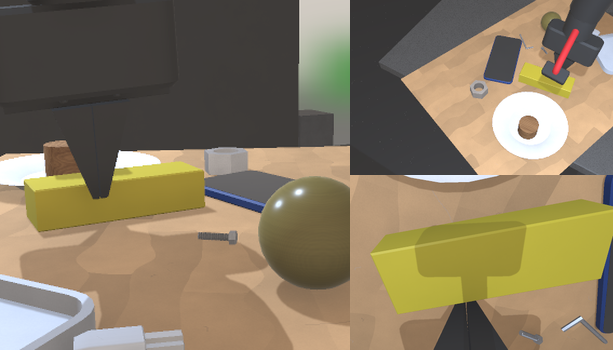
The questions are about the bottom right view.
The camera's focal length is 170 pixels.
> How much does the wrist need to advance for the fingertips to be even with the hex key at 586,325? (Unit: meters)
0.020 meters
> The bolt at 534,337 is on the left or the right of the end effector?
right
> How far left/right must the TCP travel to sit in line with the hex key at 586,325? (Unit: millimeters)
right: 117 millimeters
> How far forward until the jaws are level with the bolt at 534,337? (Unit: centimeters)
1.4 centimeters
